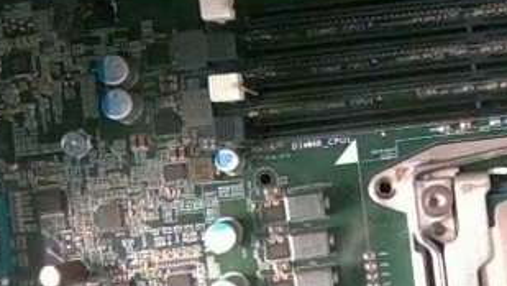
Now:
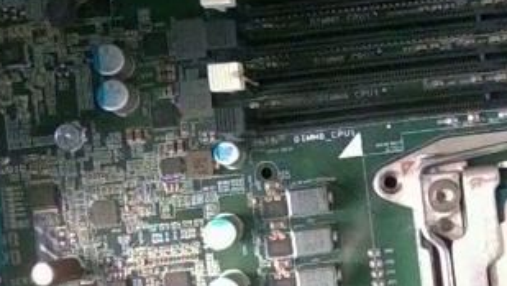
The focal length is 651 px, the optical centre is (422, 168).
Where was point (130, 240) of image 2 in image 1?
[134, 244]
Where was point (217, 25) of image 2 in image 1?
[217, 37]
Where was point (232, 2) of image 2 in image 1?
[231, 15]
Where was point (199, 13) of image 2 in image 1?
[200, 26]
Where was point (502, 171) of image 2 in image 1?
[493, 177]
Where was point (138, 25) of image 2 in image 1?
[141, 36]
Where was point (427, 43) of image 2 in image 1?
[420, 53]
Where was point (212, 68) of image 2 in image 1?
[212, 78]
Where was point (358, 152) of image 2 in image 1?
[354, 158]
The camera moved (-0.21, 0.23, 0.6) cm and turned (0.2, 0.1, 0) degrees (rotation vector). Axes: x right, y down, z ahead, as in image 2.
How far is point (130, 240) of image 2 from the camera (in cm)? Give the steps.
Match in image 1: (134, 244)
Lens distortion: small
With the camera's turn undone = (134, 244) rotated by (-0.2, -0.1, 0) degrees = (133, 246)
Parallax in y = 246 - 240 = 6 px, too small to triangulate
Depth: about 16.9 cm
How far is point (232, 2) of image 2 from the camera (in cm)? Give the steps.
Match in image 1: (231, 15)
Lens distortion: small
With the camera's turn undone = (231, 15) rotated by (-0.2, -0.1, 0) degrees = (230, 17)
Parallax in y = 17 - 2 = 15 px
Pixels from centre = 17 - 168 = -151 px
Depth = (focal length * move down - pixels from centre * move ahead) / parallax = (651 * 0.23 - (-151) * 0.6) / 15 = (149.73 - (-90.6)) / 15 = 240.33 / 15 = 16.0 cm
